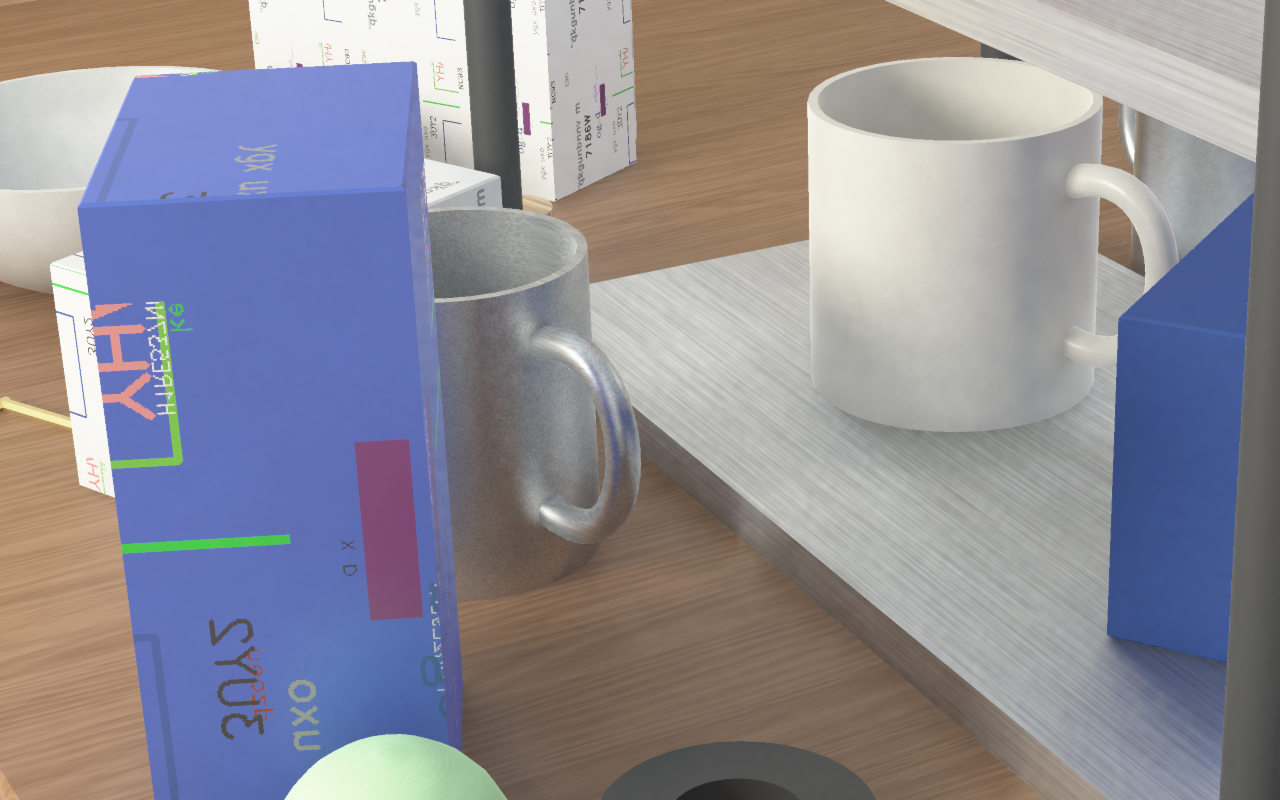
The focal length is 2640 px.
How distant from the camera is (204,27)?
135.2 cm

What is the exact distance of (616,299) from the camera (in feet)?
3.072

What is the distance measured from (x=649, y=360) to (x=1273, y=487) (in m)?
0.376

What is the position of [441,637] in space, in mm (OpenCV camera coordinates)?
(-46, 55, 606)

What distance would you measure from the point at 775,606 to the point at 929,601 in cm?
5.2

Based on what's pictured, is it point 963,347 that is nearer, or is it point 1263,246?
point 1263,246

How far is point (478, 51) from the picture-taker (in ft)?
2.937

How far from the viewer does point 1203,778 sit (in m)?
0.632

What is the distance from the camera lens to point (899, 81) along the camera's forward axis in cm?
86.5

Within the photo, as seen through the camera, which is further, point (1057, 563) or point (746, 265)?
point (746, 265)

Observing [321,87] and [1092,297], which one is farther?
[1092,297]

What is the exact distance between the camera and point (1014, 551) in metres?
0.745

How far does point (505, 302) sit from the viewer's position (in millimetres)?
729

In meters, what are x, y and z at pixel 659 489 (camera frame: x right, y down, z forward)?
(0.006, 0.028, 0.826)

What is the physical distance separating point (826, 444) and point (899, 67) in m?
0.134

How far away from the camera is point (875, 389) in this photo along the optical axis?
0.825 m

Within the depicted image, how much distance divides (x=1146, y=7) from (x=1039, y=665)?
19.0 cm

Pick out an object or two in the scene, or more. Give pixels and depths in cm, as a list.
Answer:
- mug (962, 242): 79.6 cm
